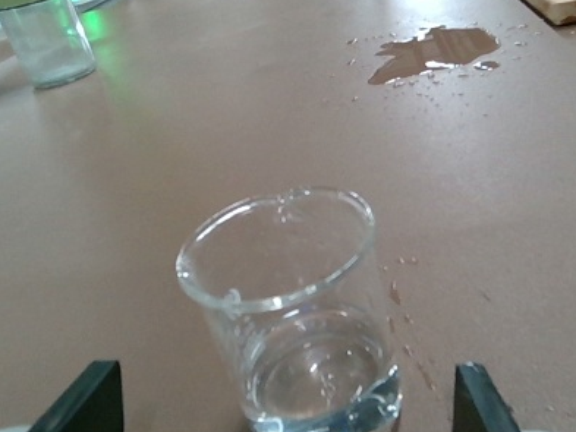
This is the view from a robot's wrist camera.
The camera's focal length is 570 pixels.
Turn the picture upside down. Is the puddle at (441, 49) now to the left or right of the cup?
Left.
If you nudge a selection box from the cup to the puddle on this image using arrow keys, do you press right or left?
Right.
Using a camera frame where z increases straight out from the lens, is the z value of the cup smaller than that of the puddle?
Yes.
